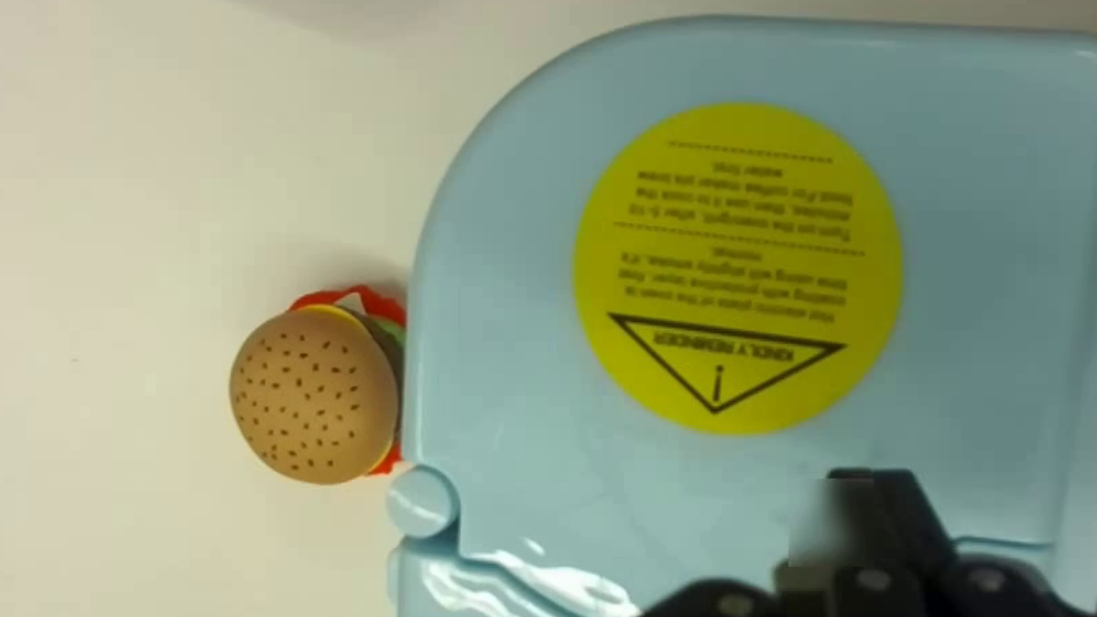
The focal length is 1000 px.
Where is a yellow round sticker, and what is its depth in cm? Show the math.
Position in the image: (736, 238)
Edge pixels: (737, 103), (737, 434)
Size in pixels = 434 - 103 = 331 px
Actual size ~ 6.5 cm
Depth = focal length * actual size / size in pixels = 1000 * 6.5 / 331 = 19.6 cm
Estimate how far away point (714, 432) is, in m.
0.20
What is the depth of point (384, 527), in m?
0.45
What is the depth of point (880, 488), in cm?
15.7
